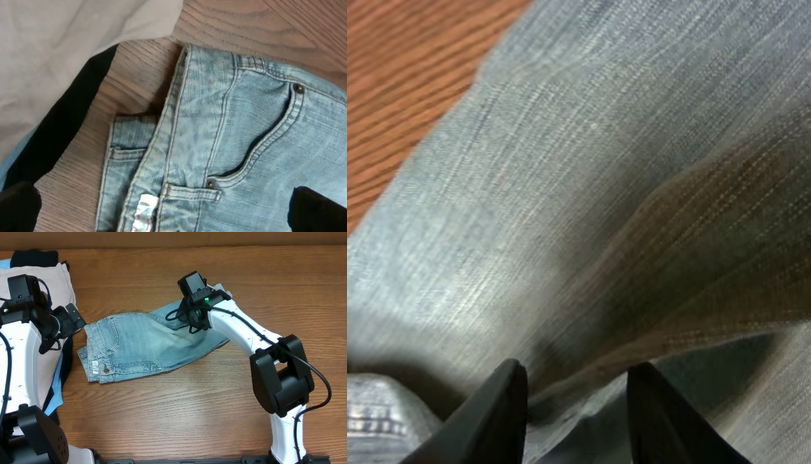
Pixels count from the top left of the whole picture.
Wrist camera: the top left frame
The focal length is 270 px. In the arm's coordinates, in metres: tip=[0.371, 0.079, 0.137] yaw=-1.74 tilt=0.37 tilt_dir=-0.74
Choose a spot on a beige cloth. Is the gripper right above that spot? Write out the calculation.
Beige cloth: at (5, 33)
Going straight down, the gripper lands at: (129, 117)
Offset right in the image ≈ -0.081 m
Offset up in the image ≈ 0.064 m
Image right, in the arm's axes = (cos(yaw), sin(yaw)) = (cos(-1.74), sin(-1.74)) = (-0.168, -0.986)
Image up, in the arm's axes = (-sin(yaw), cos(yaw)) = (0.986, -0.168)
Move = offset right × image right + offset up × image up = -0.081 × (-0.168, -0.986) + 0.064 × (0.986, -0.168) = (0.077, 0.069) m
New position = tip + move = (0.371, 0.079) + (0.077, 0.069) = (0.448, 0.148) m
Distance to move = √(0.077² + 0.069²) = 0.103 m
Lined up (within 0.02 m)? 0.103 ≥ 0.02, so no
